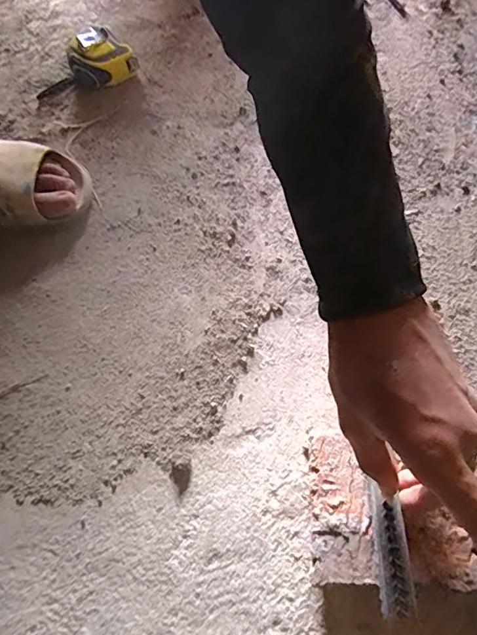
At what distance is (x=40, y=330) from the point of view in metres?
0.43

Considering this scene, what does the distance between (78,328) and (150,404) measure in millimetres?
107

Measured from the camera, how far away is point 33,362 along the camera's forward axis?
419 millimetres

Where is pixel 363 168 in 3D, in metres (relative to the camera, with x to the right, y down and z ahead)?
(0.066, -0.078, 0.239)

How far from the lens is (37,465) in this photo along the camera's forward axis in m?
0.38

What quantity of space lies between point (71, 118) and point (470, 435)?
0.55 meters

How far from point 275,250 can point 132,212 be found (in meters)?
0.16

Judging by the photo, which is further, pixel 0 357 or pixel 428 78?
pixel 428 78

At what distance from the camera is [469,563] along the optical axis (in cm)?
29.0

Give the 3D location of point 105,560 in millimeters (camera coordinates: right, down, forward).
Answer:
(-101, 186, 346)

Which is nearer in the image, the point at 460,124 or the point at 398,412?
the point at 398,412

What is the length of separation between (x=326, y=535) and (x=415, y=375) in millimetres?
138

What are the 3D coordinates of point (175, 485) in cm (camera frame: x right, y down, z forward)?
(-5.1, 13.5, 36.5)

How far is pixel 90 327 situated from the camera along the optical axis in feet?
1.41

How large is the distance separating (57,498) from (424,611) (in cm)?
28.9

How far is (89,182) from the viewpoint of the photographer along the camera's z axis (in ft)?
1.64

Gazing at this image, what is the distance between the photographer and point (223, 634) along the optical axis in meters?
0.32

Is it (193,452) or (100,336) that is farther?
(100,336)

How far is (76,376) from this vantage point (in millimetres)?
410

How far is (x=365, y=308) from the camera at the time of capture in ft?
0.81

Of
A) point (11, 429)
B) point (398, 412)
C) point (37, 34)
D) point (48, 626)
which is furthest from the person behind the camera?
point (37, 34)

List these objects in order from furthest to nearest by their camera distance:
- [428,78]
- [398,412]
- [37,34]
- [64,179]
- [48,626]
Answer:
[37,34] → [428,78] → [64,179] → [48,626] → [398,412]

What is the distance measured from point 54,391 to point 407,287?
0.31 m
